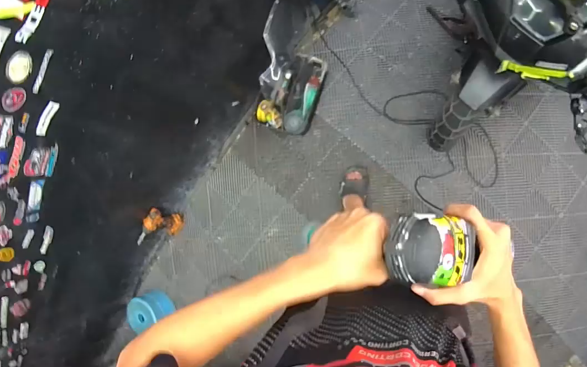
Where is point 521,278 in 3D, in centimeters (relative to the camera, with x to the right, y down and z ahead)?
(101.4, 39.8, 122.8)

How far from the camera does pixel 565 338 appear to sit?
1.110m

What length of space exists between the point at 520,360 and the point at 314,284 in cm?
28.3

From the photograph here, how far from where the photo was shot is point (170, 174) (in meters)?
1.545

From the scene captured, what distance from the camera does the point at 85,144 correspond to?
37.19 inches

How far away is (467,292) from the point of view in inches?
12.87

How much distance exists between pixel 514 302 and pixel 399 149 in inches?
45.75

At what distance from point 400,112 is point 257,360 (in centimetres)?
131.8

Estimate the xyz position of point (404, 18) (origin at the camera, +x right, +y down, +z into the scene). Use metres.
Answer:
(0.518, -0.806, 1.446)

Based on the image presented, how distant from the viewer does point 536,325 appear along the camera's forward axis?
1197 mm

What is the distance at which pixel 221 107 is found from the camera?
4.829 feet

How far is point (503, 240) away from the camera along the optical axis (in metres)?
0.327

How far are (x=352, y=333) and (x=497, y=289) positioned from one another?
0.580 feet

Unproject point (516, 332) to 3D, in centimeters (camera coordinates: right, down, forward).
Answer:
(27.1, 17.4, 31.9)

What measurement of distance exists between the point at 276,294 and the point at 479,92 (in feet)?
2.768

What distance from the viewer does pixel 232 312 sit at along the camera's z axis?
0.335 metres

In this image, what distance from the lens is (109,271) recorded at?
1.513 meters
